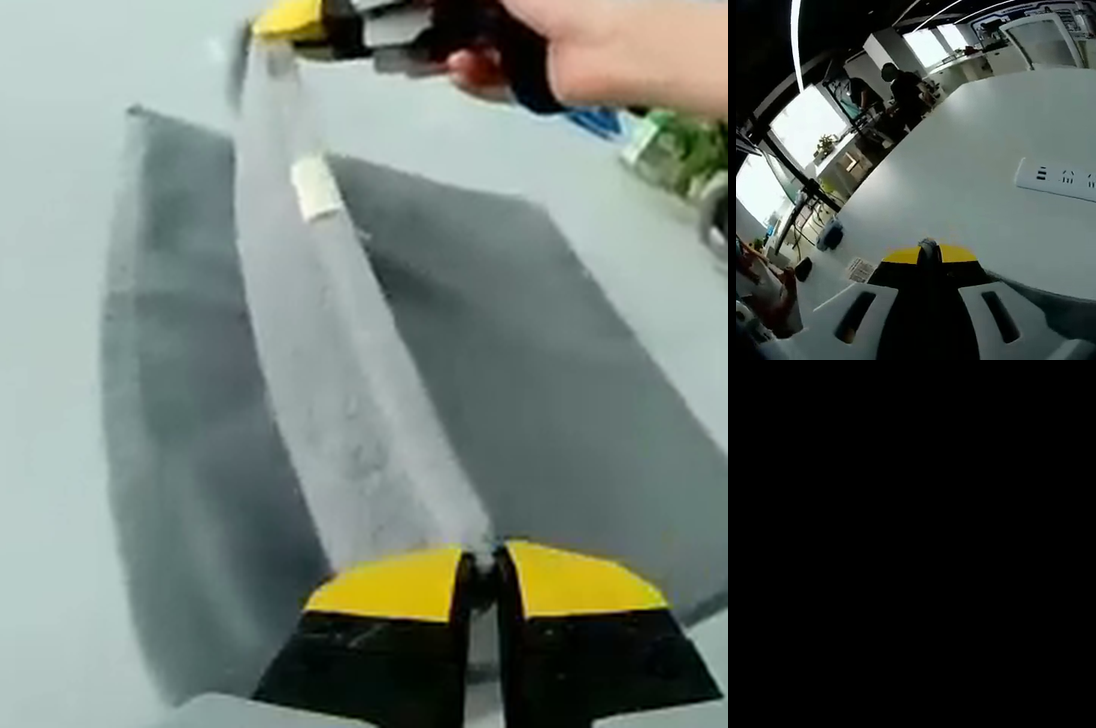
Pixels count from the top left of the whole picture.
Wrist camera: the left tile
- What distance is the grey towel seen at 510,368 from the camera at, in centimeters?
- about 34.6 cm
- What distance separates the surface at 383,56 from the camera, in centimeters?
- about 32.3 cm
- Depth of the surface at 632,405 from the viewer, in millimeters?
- about 378 mm
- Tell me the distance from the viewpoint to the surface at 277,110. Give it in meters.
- about 0.240 m
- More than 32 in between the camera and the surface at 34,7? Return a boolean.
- false
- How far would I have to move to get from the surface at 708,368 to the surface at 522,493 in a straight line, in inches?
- about 11.7 in
